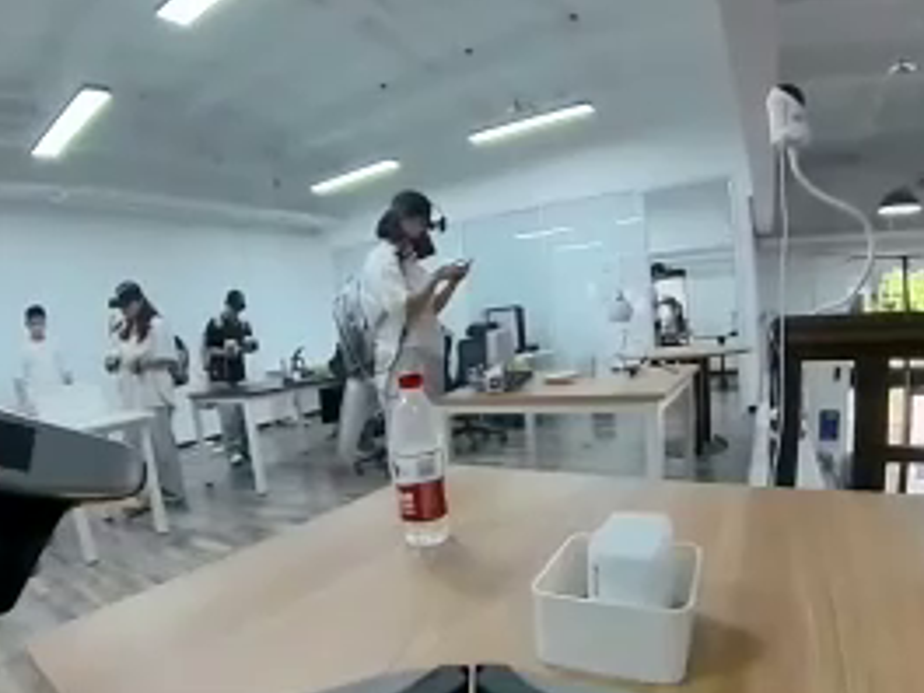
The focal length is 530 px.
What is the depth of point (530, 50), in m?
4.328
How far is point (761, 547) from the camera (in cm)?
57.0
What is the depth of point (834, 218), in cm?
487.4
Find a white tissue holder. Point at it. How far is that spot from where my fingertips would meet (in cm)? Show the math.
Where the fingertips would meet: pixel (441, 670), depth ≈ 10.7 cm
White tissue holder: pixel (624, 642), depth ≈ 37.6 cm
Ahead = object depth − fingertip depth = 37.6 − 10.7 = 26.9 cm
Right of the fingertips ≈ 12.0 cm
Down from the fingertips ≈ 11.4 cm
Straight-line distance = √(ahead² + right² + down²) = √(26.9² + 12.0² + 11.4²) = 31.6 cm
